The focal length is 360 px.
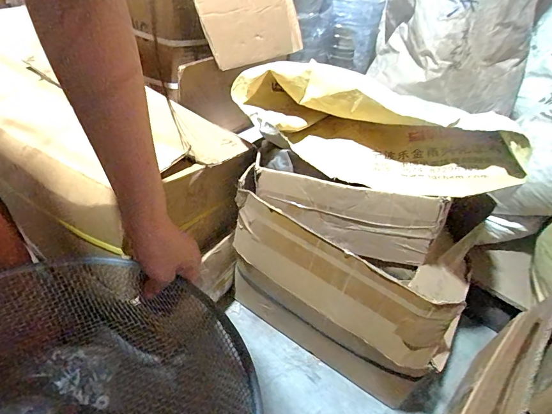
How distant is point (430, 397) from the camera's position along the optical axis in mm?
669

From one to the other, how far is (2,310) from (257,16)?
26.91 inches

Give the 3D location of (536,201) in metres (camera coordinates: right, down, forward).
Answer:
(0.501, -0.010, 0.692)

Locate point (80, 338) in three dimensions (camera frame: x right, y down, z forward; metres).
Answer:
(-0.259, 0.173, 0.475)

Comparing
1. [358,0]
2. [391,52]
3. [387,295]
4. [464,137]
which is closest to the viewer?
[387,295]

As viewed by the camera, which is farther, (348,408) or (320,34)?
(320,34)

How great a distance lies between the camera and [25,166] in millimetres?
506

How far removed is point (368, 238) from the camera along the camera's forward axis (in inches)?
21.51

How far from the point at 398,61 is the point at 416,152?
0.387 metres

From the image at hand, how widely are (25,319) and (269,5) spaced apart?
0.725 metres

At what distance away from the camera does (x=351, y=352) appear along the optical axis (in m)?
0.598

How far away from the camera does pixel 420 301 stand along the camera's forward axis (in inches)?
18.30

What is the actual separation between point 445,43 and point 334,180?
17.89 inches

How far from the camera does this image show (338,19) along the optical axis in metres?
1.178

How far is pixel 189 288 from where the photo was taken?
1.457 feet

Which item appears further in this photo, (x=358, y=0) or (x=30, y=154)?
(x=358, y=0)

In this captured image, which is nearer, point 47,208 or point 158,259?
point 158,259

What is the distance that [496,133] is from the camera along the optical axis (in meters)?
0.529

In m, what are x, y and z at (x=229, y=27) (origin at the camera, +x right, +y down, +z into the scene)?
(-0.092, -0.350, 0.703)

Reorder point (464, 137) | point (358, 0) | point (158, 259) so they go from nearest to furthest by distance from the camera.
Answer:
point (158, 259), point (464, 137), point (358, 0)

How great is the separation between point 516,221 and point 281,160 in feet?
1.734

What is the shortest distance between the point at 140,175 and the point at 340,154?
1.193ft

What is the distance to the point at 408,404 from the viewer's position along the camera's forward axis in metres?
0.654
